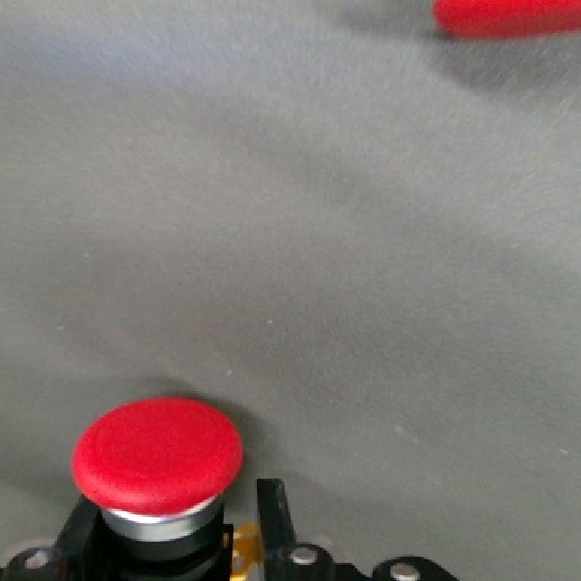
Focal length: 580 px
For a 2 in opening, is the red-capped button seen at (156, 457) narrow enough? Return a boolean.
True
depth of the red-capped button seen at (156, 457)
5.1 in
